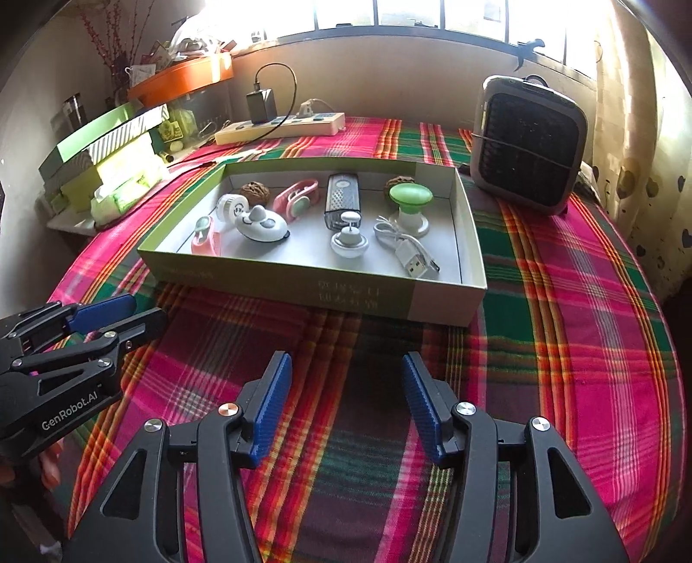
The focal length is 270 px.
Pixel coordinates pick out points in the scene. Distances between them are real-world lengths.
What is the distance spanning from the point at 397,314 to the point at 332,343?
3.9 cm

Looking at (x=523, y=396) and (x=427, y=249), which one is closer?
(x=523, y=396)

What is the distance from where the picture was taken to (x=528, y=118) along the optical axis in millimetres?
158

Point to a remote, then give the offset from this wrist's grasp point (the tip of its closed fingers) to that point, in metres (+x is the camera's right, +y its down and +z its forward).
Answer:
[342,195], offset (-0.002, -0.111, 0.071)

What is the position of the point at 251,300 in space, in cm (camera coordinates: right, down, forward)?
(-6.1, 0.6, 16.8)

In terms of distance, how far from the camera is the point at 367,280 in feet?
0.430

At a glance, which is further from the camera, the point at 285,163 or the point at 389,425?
the point at 285,163

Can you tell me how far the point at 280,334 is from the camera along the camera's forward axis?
151 millimetres

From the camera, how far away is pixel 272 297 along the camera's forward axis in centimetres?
16.2

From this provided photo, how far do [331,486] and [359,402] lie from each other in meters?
0.045

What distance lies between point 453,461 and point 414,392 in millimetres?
36

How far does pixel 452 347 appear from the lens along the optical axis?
138mm

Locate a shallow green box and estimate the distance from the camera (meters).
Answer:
(277, 277), 0.145 meters

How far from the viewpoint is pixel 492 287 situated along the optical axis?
0.163 meters

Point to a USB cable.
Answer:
[407,249]

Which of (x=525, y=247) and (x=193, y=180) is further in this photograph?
(x=193, y=180)

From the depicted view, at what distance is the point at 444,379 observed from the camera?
0.127m

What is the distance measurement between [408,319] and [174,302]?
0.544ft

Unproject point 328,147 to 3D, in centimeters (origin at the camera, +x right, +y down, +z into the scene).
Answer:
(-2.2, -20.0, 33.7)

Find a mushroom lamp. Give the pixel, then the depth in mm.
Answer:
(410,195), 181 mm

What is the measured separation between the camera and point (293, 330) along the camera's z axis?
153mm
